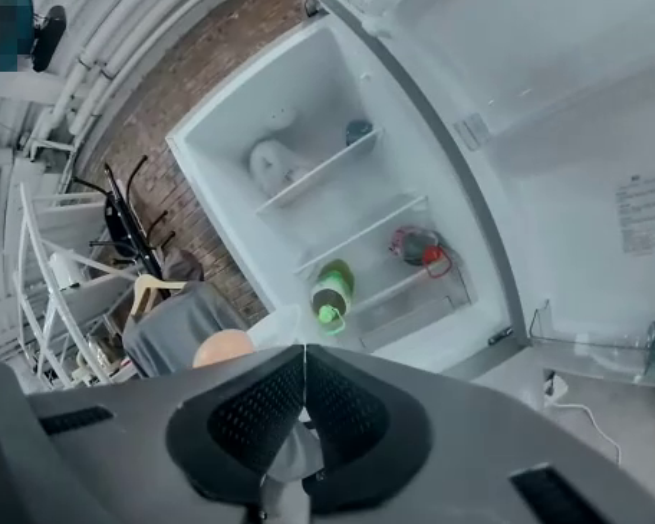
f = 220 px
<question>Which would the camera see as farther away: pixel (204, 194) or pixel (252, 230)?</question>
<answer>pixel (252, 230)</answer>
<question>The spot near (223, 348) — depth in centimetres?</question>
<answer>roughly 15.5 centimetres</answer>
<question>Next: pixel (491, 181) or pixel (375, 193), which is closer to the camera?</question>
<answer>pixel (491, 181)</answer>
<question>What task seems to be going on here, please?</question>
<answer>Handling items in an open fridge</answer>
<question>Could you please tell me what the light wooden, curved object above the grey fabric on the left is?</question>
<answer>It looks like a clothes hanger.</answer>
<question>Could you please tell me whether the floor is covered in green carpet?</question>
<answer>No, it isn't.</answer>
